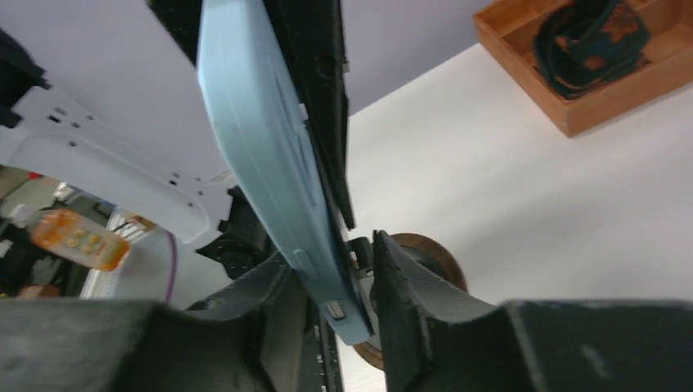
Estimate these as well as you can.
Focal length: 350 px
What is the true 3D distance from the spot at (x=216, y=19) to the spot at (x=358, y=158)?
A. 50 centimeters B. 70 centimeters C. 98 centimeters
A. 50 centimeters
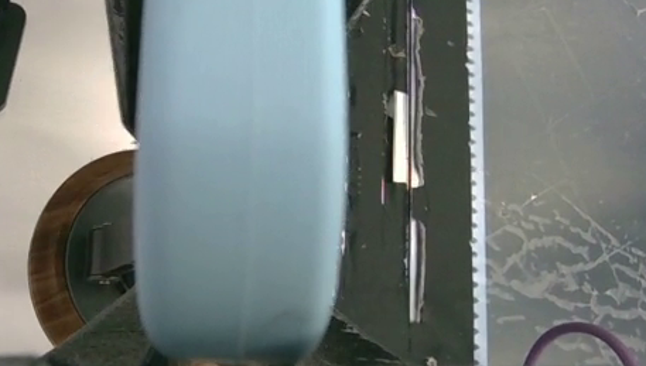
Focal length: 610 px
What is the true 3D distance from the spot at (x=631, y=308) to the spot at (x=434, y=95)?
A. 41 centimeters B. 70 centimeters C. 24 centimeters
C. 24 centimeters
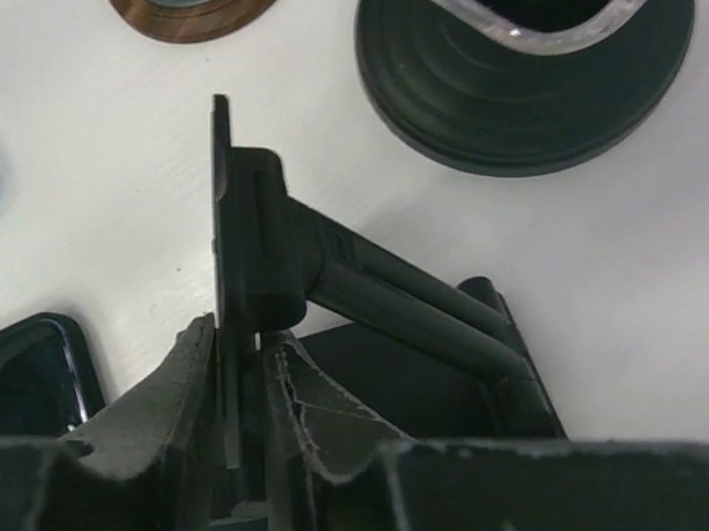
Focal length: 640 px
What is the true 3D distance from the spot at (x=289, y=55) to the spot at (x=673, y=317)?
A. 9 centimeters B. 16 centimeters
B. 16 centimeters
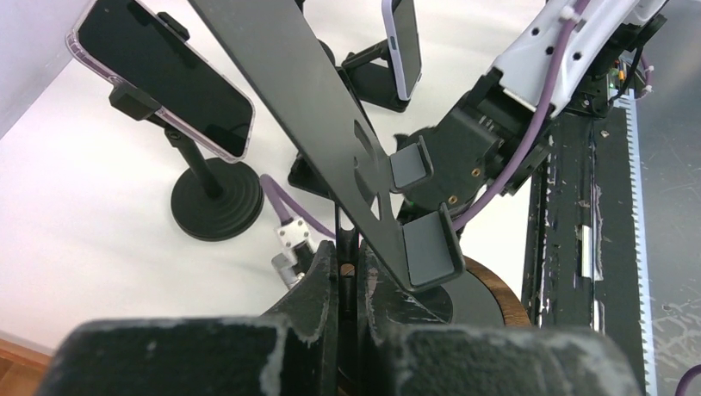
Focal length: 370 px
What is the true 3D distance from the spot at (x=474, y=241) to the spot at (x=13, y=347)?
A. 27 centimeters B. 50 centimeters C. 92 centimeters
B. 50 centimeters
